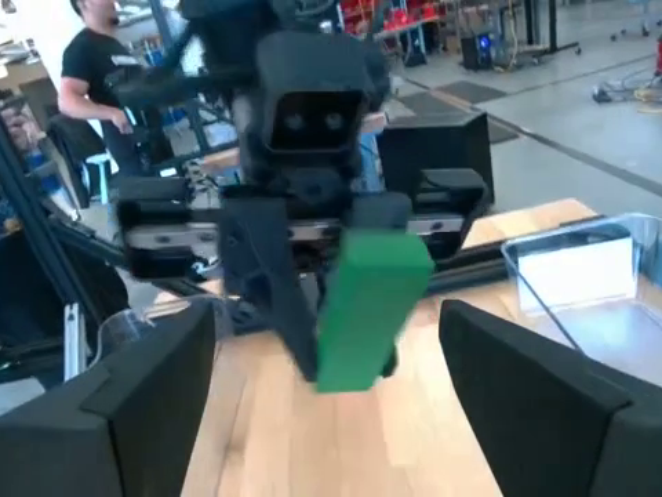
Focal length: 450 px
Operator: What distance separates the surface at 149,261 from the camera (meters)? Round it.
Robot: 0.22
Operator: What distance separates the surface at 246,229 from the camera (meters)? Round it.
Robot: 0.19
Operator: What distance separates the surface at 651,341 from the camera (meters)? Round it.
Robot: 0.45
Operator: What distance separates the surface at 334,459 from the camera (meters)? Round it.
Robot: 0.42
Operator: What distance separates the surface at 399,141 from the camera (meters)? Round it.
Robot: 2.66
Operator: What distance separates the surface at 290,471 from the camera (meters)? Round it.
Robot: 0.41
